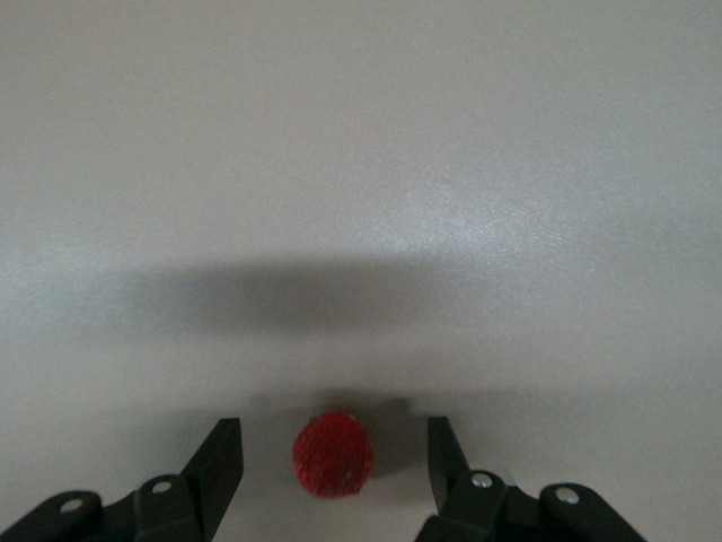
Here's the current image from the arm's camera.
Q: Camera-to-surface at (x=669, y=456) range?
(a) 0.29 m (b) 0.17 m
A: b
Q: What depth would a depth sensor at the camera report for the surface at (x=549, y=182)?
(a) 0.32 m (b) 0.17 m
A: b
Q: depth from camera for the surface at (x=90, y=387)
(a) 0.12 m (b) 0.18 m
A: b
